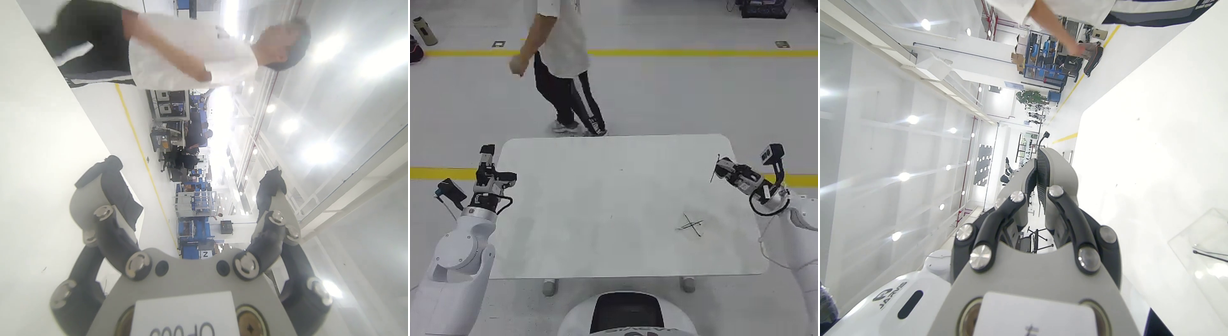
[request] The point at (1006, 128) or the point at (924, 67), farther from camera?
[reply] the point at (1006, 128)
[request] How much distance separates the camera from the point at (987, 274)?
[reply] around 0.053m
[request] Now find how far the point at (1133, 258) is from the point at (987, 274).
[reply] around 0.430m
